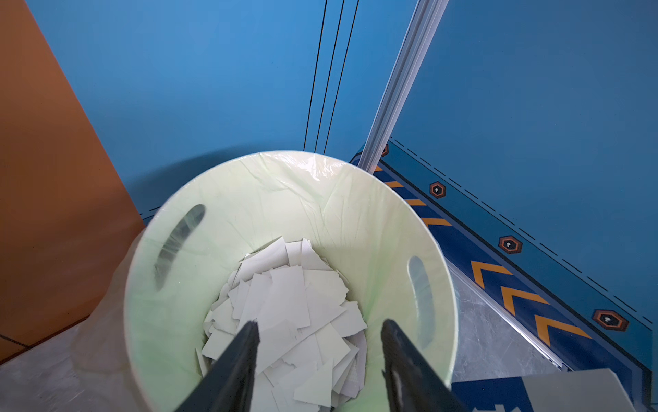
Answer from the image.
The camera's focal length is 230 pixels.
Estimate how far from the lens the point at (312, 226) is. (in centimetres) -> 37.0 centimetres
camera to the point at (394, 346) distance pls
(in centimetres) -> 8.4 centimetres
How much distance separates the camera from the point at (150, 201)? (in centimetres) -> 35.0 centimetres
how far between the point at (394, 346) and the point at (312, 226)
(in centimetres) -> 28.9 centimetres
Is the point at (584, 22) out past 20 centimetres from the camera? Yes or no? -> yes
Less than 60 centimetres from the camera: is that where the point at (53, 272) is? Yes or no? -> yes
